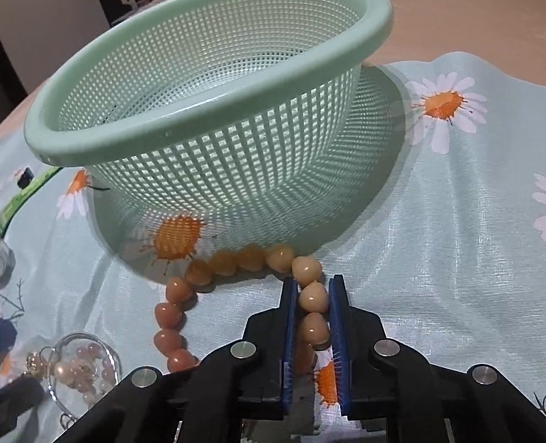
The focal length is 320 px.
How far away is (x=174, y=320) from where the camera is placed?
128 millimetres

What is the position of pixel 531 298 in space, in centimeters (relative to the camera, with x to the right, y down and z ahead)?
(9.6, 3.1, 9.0)

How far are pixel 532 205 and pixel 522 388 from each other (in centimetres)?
7.8

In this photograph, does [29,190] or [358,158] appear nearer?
[358,158]

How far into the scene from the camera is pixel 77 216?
0.588 feet

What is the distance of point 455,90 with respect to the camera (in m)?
0.153

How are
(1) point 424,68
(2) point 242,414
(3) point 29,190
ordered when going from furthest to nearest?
1. (3) point 29,190
2. (1) point 424,68
3. (2) point 242,414

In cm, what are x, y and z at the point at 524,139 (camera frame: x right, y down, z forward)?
(13.1, -4.3, 12.7)

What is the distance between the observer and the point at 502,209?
0.113 metres

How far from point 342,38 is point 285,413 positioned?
115 millimetres

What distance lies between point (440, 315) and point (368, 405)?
5.5 centimetres

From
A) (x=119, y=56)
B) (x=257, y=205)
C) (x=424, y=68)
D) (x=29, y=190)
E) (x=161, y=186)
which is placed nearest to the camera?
(x=161, y=186)

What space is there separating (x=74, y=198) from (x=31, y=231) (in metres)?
0.061

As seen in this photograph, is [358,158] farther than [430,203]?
Yes

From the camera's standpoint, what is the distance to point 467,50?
0.208 m

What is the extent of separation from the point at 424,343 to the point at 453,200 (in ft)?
0.212

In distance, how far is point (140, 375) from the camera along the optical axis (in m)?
0.069

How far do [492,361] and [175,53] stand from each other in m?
0.286

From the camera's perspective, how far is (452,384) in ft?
0.213

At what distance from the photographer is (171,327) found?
12.7 centimetres

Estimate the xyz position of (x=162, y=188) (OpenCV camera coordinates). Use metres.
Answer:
(-0.047, -0.013, 0.129)

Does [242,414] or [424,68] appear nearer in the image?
[242,414]

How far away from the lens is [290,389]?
0.235 feet
